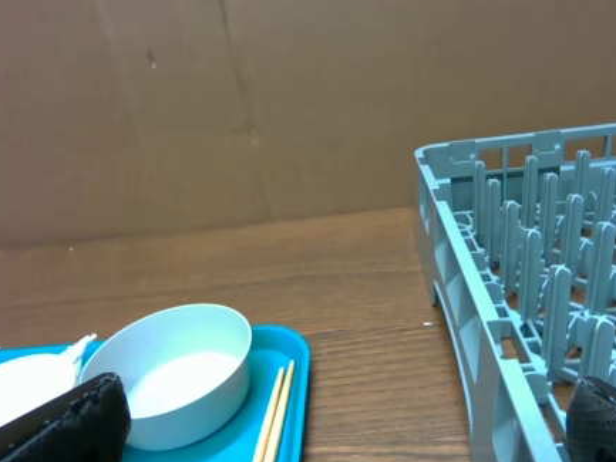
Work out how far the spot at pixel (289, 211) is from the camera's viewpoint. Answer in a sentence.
By my estimate, the spot at pixel (289, 211) is 64.4 cm from the camera.
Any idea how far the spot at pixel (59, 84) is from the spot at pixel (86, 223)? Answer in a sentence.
A straight line from the spot at pixel (59, 84) to the spot at pixel (86, 223) would be 19.3 cm long.
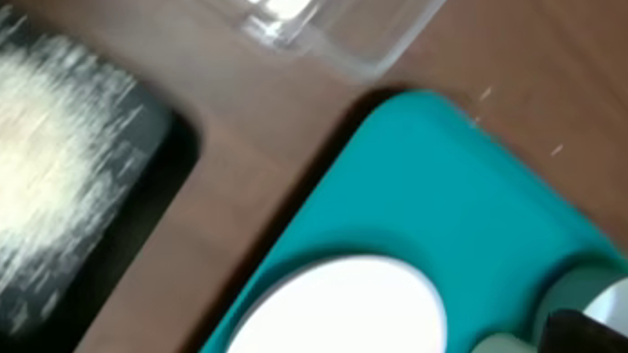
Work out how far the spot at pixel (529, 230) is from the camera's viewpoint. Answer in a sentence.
By my estimate, the spot at pixel (529, 230) is 51.8 cm from the camera.
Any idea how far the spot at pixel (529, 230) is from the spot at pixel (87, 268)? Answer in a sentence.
A straight line from the spot at pixel (529, 230) to the spot at pixel (87, 268) would be 35.8 cm long.
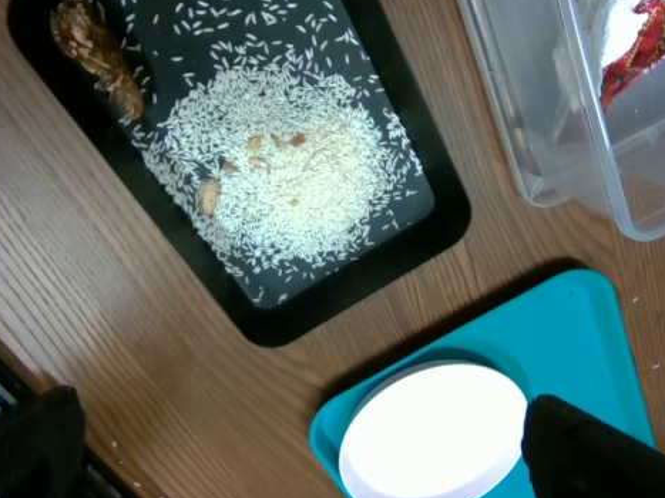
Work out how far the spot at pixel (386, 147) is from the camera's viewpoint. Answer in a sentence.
By my estimate, the spot at pixel (386, 147) is 33.9 cm from the camera.
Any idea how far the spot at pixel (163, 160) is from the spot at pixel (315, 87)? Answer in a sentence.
A straight line from the spot at pixel (163, 160) to the spot at pixel (315, 87) would be 11.4 cm long.
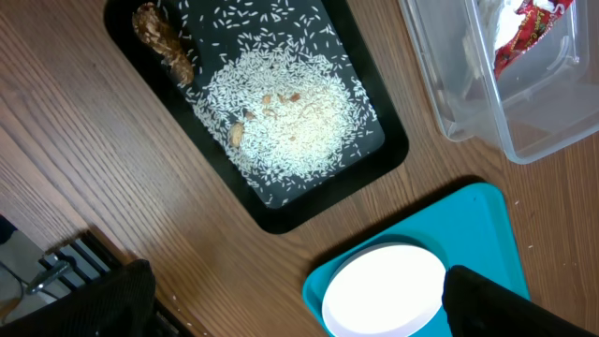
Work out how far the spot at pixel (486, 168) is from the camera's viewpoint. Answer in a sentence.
By my estimate, the spot at pixel (486, 168) is 40.2 cm from the camera.
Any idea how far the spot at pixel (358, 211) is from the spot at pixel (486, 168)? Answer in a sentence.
A straight line from the spot at pixel (358, 211) to the spot at pixel (486, 168) would be 18.0 cm long.
